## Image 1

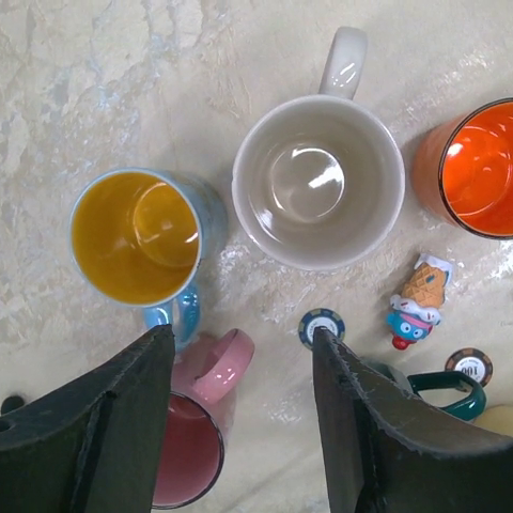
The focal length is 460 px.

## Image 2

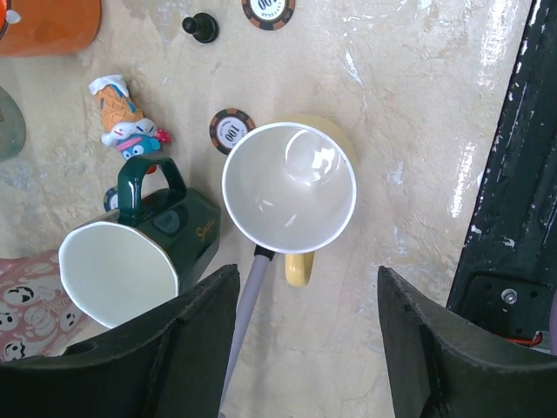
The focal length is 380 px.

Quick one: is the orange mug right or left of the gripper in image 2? left
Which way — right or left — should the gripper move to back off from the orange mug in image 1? left
